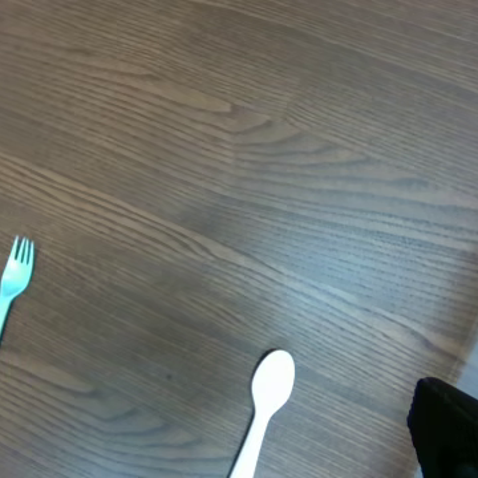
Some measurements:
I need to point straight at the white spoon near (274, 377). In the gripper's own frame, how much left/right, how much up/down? You'd move 6.0 centimeters right and 19.1 centimeters down.
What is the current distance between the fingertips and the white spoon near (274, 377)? Close to 28.6 centimeters.
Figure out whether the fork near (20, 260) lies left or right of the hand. Left, as far as I can tell.
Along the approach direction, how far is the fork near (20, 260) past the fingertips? Around 27.0 centimeters to go.
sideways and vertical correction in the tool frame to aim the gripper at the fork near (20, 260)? Move 16.6 centimeters left and 11.6 centimeters down.
